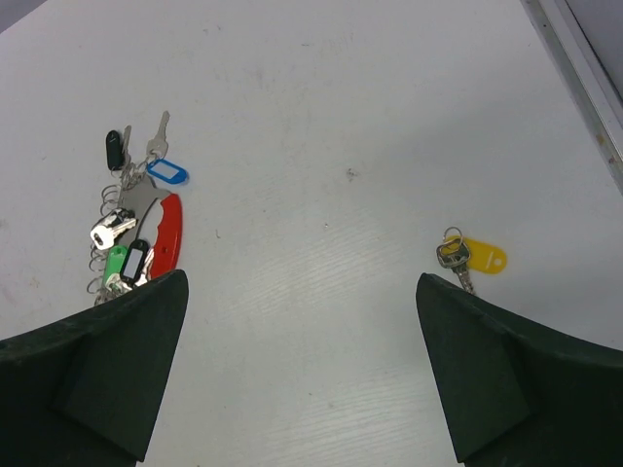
How much more forward travel do the fingers need to be level with the yellow key located at <467, 256> in centimeters? A rough figure will do.
Ignoring sideways offset, the yellow key located at <467, 256> is ahead of the fingertips along the approach axis by 10 centimeters.
How far laterally do the gripper fingers have to travel to be aligned with the yellow key located at <467, 256> in centimeters? A rough figure will do.
The left/right gap between the gripper fingers and the yellow key located at <467, 256> measures 13 centimeters right.
How much do the fingers need to go left or right to get in line with the keys located at <126, 214> in centimeters? A rough figure will do.
Relative to the jaws, the side-to-side position of the keys located at <126, 214> is 20 centimeters left.
What depth does the camera see the keys located at <126, 214> at in centimeters? A rough figure will do.
Looking through the camera, the keys located at <126, 214> are about 41 centimeters away.
